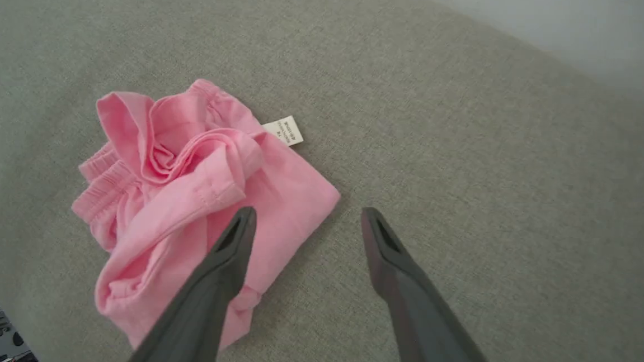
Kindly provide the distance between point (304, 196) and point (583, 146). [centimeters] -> 22.8 centimeters
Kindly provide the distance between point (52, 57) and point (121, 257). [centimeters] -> 28.0 centimeters
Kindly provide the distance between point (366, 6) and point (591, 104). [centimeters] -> 22.3 centimeters
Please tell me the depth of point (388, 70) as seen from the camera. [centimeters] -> 24.8 centimeters
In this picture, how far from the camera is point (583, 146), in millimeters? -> 223 millimeters
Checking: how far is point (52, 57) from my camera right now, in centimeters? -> 26.5 centimeters
